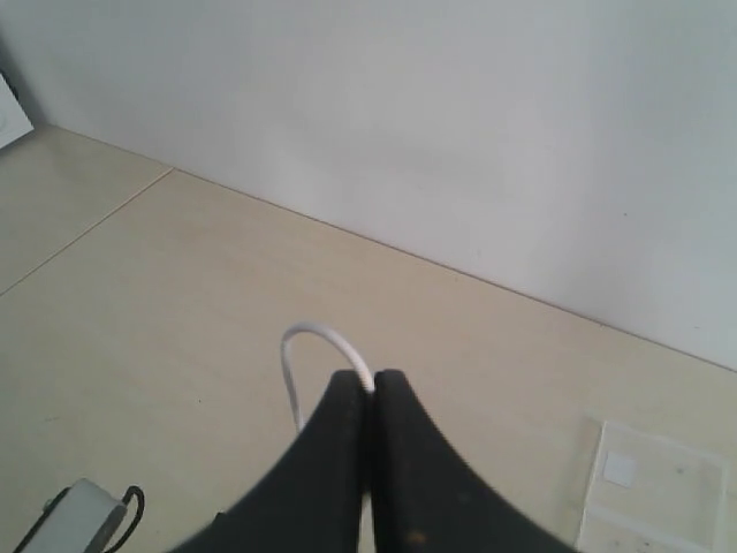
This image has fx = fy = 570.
The camera is separated from the spot at pixel (252, 282) by 81.5 centimetres.
The estimated depth of the spot at pixel (147, 430) from the camera is 66.3 centimetres.
Measured from the camera, the spot at pixel (666, 195) is 52.2 centimetres away.
Between the spot at pixel (96, 62) and the spot at pixel (620, 475), the one lying at greater depth is the spot at pixel (96, 62).
In camera coordinates, the spot at pixel (502, 42) has a depth of 51.3 centimetres.
Looking through the camera, the spot at pixel (513, 257) is about 69.4 centimetres away.
